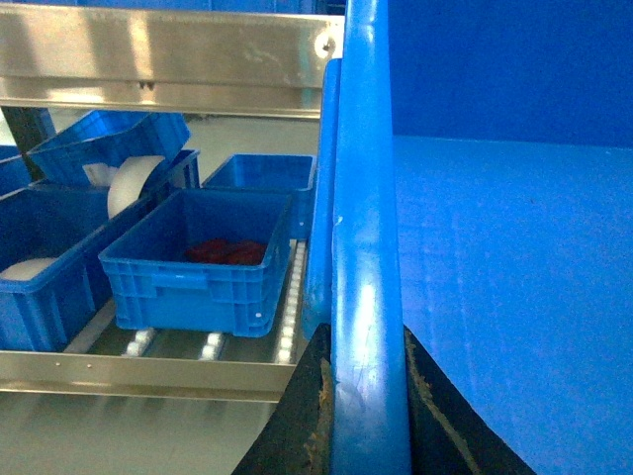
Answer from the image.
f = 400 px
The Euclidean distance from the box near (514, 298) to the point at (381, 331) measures 20.5cm.
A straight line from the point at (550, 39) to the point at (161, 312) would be 75.0cm long.
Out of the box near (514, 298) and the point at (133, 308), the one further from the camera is the point at (133, 308).
